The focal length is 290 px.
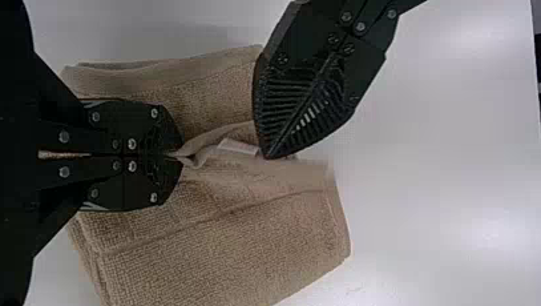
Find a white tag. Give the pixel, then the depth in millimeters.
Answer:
(238, 148), 224 millimeters

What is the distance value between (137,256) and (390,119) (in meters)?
0.293

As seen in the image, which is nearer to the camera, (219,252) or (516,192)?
(219,252)

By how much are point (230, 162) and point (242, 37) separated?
0.410 ft

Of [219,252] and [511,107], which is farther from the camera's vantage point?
[511,107]

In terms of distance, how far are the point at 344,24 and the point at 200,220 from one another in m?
0.170

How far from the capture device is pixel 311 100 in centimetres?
15.5

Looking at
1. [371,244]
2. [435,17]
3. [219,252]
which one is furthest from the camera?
[435,17]

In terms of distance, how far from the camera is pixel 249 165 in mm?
233

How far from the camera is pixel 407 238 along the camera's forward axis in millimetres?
346

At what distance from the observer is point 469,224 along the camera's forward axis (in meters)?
0.392

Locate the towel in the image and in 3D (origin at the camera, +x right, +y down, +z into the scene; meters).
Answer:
[233, 245], at (-0.030, 0.074, 0.232)

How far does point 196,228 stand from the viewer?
0.730 ft

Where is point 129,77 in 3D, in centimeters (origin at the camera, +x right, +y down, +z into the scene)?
(-10.1, -5.4, 21.0)

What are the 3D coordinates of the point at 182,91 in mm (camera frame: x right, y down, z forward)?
(-68, -48, 227)

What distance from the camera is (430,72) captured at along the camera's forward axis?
364 mm

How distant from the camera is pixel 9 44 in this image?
0.104m

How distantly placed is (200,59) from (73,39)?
9.3 centimetres

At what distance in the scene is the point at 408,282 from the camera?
34.5 cm
